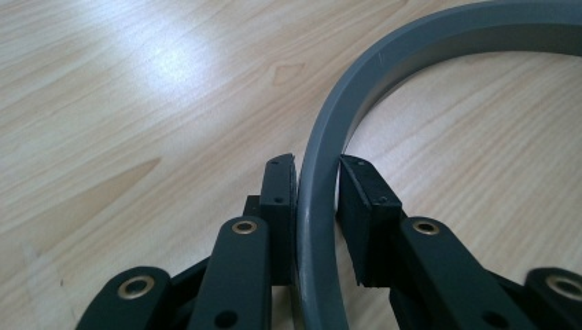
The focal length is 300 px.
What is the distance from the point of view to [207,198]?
11.4 cm

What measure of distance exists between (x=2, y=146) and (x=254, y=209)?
121 mm

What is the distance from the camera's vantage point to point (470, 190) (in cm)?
11.8

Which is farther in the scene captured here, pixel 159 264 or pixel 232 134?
pixel 232 134

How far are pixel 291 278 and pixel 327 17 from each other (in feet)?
0.508

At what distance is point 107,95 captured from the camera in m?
0.141

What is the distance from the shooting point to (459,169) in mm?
123

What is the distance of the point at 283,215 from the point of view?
75mm

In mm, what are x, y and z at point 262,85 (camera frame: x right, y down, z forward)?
(-14, -39, 146)

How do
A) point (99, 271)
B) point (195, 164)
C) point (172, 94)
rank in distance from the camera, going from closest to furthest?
point (99, 271) < point (195, 164) < point (172, 94)

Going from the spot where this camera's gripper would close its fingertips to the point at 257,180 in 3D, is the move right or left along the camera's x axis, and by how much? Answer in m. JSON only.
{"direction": "left", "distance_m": 0.023}

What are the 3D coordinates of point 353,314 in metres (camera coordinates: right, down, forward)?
(0.019, 0.045, 0.090)

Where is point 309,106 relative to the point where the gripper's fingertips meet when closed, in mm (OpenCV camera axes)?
(-1, -35, 26)

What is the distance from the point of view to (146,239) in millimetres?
106

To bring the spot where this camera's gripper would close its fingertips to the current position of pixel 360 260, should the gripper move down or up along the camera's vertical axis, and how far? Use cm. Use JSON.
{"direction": "down", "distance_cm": 1.7}

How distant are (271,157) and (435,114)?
7.9 cm

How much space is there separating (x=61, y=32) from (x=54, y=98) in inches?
2.10

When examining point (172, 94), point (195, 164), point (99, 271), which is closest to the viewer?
point (99, 271)

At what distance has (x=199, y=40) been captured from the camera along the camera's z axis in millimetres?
164

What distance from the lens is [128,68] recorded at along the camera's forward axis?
15.1 centimetres

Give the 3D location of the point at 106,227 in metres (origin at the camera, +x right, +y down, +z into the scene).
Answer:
(-0.067, 0.023, 0.108)

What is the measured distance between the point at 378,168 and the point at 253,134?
5.5 centimetres

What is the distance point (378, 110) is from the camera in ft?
0.455

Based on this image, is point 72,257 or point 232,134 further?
point 232,134

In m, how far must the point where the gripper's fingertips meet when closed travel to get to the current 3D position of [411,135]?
0.051

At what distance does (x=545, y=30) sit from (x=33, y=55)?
0.869 feet

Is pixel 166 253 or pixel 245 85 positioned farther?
pixel 245 85
